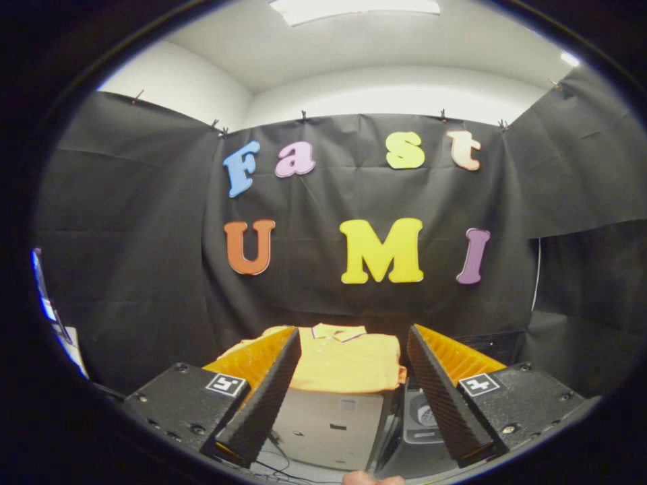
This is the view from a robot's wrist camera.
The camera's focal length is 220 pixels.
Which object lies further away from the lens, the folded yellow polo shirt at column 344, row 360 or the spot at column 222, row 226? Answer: the spot at column 222, row 226
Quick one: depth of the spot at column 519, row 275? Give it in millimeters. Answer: 686 mm
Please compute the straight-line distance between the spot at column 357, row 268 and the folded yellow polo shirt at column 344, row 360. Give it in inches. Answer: 22.9 in
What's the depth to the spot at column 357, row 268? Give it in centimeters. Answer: 96.8 cm
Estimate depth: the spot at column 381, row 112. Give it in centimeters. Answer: 97.1 cm
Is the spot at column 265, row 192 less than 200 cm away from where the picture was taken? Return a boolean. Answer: true
